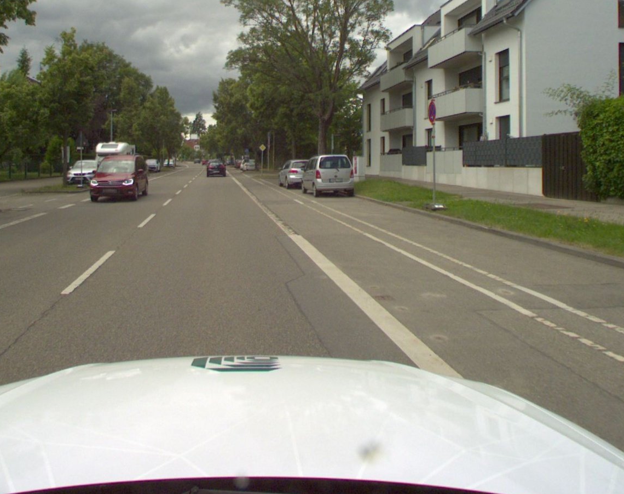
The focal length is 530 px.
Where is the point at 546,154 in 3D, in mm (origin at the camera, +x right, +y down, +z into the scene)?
(7695, -3171, 19093)

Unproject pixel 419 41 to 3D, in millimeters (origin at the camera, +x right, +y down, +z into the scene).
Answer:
(6524, -12597, 32883)

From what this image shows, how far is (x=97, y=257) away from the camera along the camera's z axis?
8.15m

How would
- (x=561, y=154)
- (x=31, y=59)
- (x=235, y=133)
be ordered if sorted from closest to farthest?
(x=561, y=154) < (x=31, y=59) < (x=235, y=133)

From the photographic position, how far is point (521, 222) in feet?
37.7

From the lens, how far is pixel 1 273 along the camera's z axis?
22.8 ft

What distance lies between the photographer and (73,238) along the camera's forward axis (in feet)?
33.2

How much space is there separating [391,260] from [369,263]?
0.45 m

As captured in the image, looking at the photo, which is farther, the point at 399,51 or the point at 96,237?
the point at 399,51

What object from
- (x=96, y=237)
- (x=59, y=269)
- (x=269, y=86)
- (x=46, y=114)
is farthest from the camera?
(x=269, y=86)

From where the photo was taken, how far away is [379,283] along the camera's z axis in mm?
6871

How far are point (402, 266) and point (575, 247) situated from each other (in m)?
3.01

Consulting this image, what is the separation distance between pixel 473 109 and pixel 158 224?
58.7 ft

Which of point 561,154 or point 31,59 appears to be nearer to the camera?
point 561,154

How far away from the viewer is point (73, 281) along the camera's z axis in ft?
21.5

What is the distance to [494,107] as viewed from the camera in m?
24.7

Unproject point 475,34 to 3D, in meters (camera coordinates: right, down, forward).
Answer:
(7.40, -9.70, 24.73)

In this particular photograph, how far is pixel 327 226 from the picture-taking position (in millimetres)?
12178

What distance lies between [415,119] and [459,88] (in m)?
6.66

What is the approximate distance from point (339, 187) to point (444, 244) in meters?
11.6

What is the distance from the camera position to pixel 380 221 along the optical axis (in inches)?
517

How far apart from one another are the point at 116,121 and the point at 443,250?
46423 millimetres

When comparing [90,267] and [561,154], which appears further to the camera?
[561,154]
